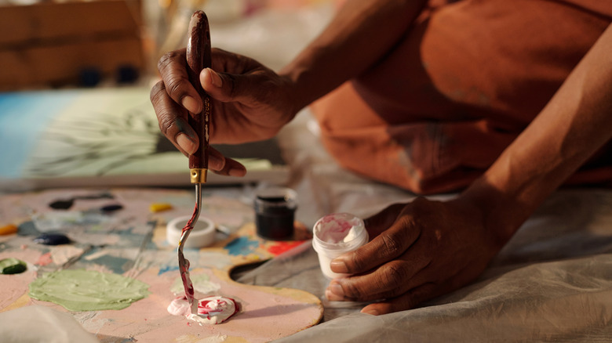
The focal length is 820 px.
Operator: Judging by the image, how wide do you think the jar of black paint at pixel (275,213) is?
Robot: 0.042 meters.
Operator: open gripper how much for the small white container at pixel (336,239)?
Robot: 0.033 meters.
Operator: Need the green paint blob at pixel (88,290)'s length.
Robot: 0.081 meters.
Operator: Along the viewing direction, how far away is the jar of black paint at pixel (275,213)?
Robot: 0.652 meters.
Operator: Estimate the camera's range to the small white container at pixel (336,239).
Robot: 0.575 meters.
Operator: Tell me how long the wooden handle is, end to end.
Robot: 0.110 meters.
